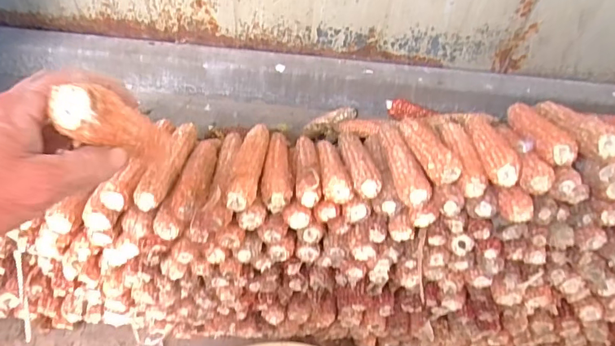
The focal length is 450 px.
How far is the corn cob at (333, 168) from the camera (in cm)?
51.2
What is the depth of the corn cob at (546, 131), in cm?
47.9
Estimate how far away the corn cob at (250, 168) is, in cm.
50.0
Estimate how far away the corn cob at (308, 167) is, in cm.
51.4
